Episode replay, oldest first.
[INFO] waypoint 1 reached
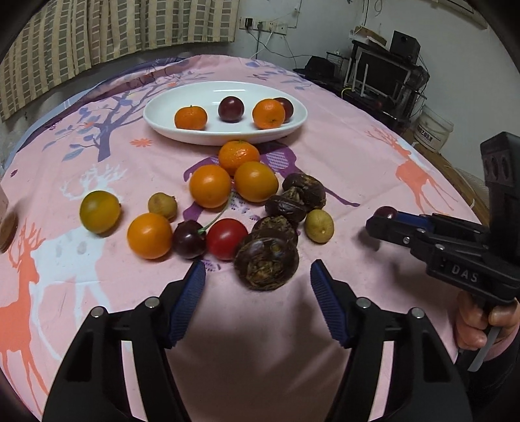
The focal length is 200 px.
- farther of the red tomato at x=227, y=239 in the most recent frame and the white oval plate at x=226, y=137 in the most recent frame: The white oval plate.
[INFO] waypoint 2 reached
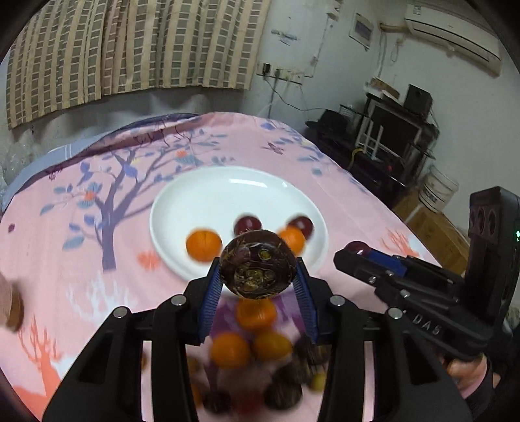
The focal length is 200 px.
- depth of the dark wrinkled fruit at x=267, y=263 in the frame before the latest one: 12 cm.
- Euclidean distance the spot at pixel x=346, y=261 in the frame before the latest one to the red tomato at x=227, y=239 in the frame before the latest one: 10 cm.
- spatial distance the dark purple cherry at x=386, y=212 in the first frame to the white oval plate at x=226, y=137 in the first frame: 17 cm.
